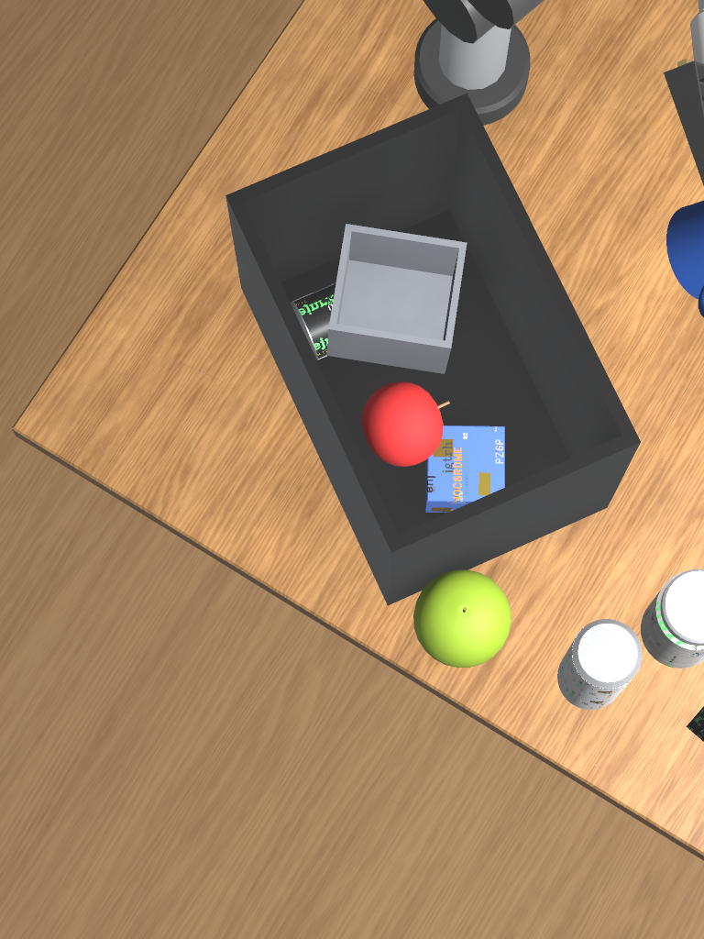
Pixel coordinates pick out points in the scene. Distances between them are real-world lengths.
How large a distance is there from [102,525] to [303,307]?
0.994 meters

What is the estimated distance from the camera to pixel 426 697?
2.665 m

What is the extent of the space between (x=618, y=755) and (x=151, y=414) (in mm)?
476

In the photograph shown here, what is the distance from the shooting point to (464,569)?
174.2 centimetres

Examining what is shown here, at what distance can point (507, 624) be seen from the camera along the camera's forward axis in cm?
172.3

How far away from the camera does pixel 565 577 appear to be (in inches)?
70.23

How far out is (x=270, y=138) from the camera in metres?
1.875

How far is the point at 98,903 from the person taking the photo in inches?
102.66

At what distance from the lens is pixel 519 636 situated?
177.2 centimetres

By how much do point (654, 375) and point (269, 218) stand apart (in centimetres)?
36.6

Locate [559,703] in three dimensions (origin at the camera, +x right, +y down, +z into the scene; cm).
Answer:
(16.8, 19.0, 175.9)

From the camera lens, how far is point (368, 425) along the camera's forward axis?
1.721m

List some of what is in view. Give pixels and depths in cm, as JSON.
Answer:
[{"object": "can", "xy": [599, 664], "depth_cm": 163.2}]

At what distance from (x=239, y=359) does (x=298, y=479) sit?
0.379 ft

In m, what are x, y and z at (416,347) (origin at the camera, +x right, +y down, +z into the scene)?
(0.051, -0.096, 1.709)

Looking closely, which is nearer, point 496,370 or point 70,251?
point 496,370
